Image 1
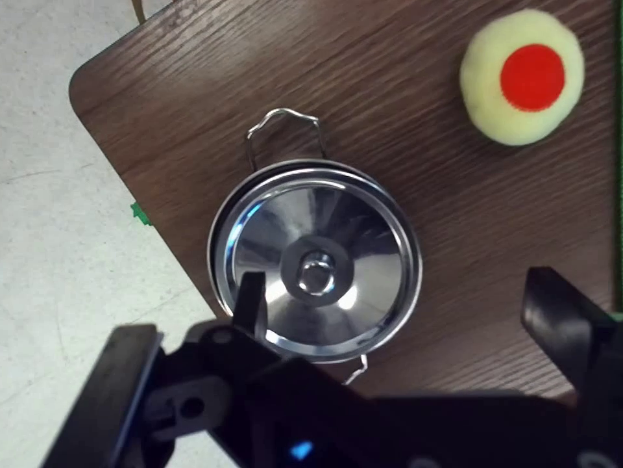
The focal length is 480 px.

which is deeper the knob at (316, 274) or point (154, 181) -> Point (154, 181) is more distant.
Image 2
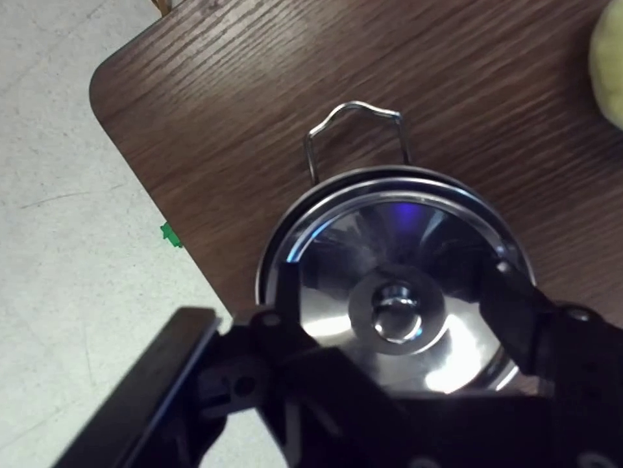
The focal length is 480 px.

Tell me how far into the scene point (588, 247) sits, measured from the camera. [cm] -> Around 19.0cm.
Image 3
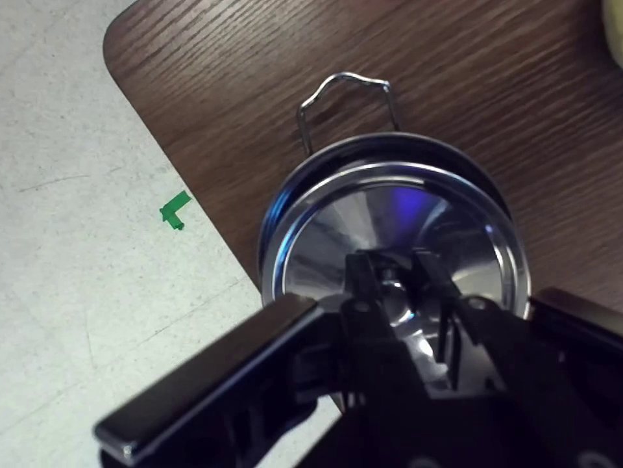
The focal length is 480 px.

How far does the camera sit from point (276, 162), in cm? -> That's 20.7cm.
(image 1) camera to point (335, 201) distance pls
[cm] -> About 20.7cm.
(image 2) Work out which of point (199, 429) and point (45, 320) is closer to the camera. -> Point (199, 429).
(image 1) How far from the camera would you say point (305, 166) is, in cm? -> Looks like 20.8cm.
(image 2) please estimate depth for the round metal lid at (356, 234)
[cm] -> Close to 16.8cm.
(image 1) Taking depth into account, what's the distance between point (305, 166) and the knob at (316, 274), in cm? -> It's about 4.8cm.
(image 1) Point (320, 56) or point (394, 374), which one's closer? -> The closer one is point (320, 56).
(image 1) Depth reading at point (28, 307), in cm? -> Estimated at 107.5cm.
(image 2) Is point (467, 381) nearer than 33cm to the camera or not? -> Yes.
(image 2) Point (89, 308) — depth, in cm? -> Around 102.3cm.
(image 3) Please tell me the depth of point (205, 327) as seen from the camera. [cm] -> Somewhere near 101.0cm.
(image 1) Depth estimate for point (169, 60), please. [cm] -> About 23.3cm from the camera.
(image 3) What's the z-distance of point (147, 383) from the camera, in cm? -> Its depth is about 107.2cm.
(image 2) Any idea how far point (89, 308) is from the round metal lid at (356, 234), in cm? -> 99.7cm or so.
